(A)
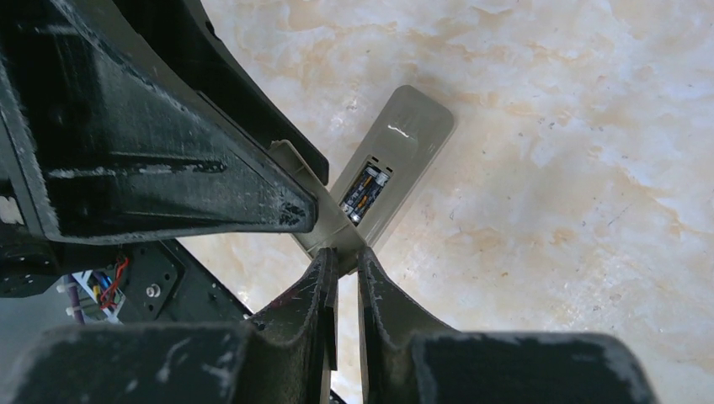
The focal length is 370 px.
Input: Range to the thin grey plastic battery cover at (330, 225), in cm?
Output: 14.7
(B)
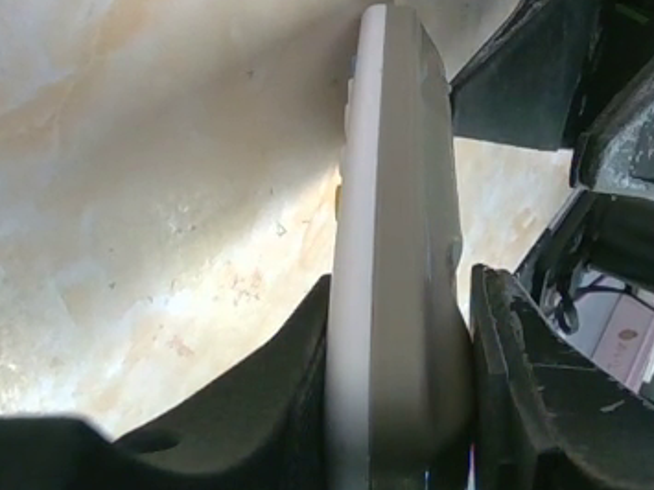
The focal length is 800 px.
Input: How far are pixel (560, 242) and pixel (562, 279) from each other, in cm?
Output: 3.4
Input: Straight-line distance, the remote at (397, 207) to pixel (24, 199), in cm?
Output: 6.0
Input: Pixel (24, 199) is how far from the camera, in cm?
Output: 13.5
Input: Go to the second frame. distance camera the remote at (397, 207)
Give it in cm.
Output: 13.1
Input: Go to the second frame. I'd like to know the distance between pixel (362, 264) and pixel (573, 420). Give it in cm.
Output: 4.5
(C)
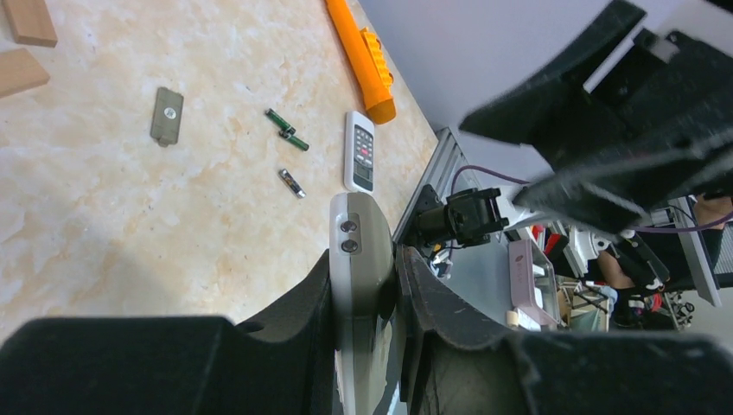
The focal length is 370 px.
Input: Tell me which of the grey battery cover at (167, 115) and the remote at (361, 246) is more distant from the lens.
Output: grey battery cover
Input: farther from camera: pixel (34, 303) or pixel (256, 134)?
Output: pixel (256, 134)
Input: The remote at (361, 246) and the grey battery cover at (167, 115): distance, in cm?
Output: 33.4
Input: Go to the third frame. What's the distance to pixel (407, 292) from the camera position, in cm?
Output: 10.4
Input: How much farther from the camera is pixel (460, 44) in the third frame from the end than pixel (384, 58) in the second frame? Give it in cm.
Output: 8.8
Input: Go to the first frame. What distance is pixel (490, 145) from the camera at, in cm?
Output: 25.2
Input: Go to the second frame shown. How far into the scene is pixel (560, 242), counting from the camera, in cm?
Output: 50.1
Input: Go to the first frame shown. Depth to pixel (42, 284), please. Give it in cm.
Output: 30.4
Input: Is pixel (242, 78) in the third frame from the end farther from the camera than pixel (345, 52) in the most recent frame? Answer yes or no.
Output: no
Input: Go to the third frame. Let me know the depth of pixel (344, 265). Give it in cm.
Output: 11.2
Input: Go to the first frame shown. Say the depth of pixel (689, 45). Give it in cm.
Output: 21.0
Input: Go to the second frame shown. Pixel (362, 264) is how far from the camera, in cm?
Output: 12.1
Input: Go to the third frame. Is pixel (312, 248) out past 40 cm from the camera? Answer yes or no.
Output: yes
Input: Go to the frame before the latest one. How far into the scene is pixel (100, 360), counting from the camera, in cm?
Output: 16.8
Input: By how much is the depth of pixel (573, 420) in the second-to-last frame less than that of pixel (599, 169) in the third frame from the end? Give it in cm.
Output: 14.4
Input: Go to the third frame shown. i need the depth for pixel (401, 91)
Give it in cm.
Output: 75.2
